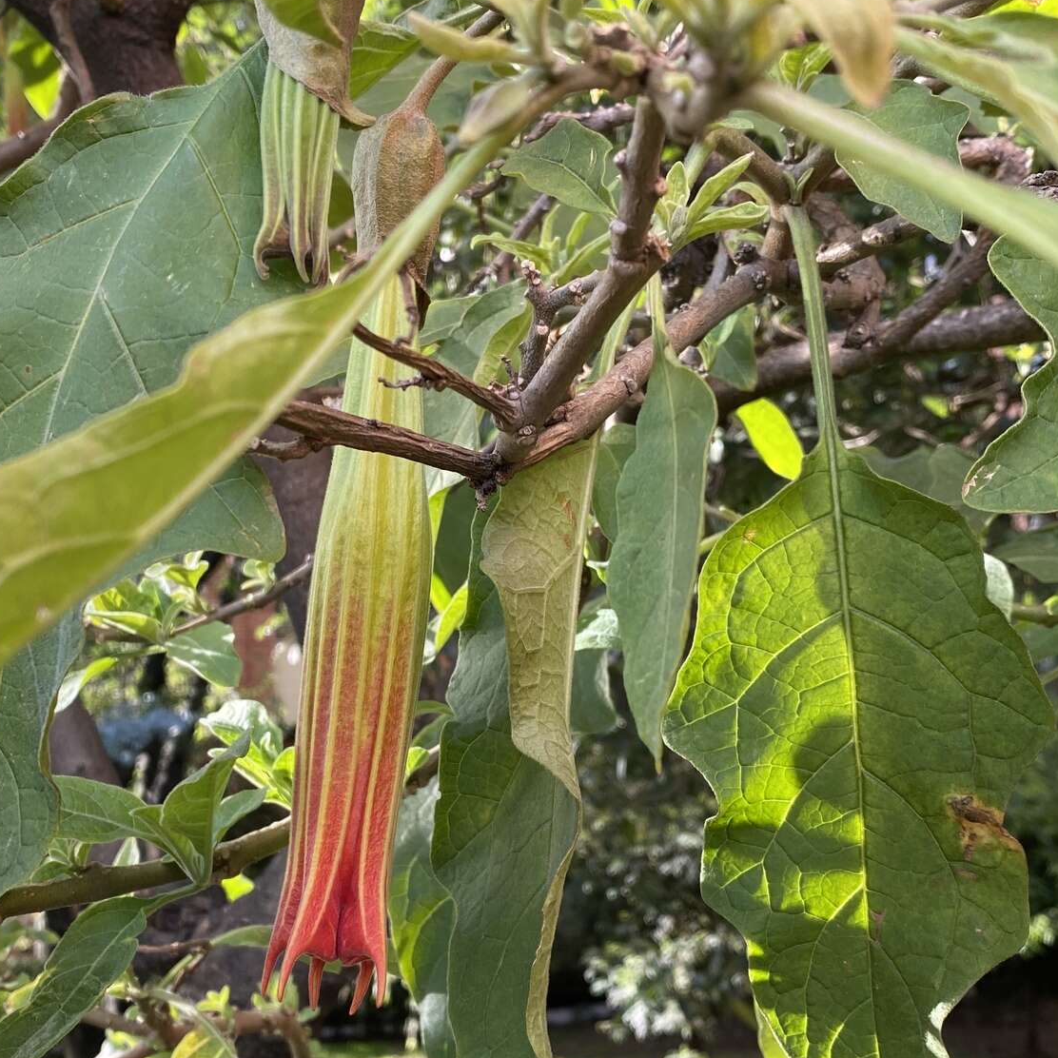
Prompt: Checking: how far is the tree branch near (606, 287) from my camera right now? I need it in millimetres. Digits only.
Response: 423

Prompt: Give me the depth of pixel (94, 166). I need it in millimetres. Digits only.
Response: 506

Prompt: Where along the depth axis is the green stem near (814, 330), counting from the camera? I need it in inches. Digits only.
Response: 19.9

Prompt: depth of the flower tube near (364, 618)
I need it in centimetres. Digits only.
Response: 45.3

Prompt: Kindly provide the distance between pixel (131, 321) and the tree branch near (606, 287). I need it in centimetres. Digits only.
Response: 11.0

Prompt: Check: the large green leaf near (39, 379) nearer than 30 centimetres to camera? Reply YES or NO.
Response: NO

